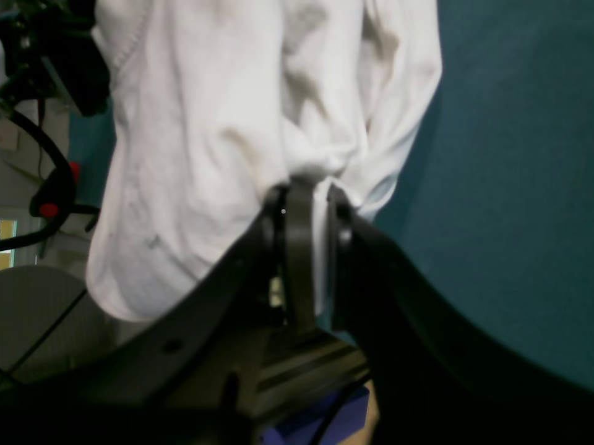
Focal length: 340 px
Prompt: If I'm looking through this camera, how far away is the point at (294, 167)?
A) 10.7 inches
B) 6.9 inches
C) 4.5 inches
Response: C

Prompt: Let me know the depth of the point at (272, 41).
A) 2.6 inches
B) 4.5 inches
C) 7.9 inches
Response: B

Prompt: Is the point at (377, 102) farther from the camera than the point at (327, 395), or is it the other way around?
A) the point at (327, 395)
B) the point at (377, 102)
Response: A

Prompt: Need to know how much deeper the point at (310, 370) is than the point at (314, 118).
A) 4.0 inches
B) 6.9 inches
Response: B

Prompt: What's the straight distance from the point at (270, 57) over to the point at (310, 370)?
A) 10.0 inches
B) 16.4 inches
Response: A

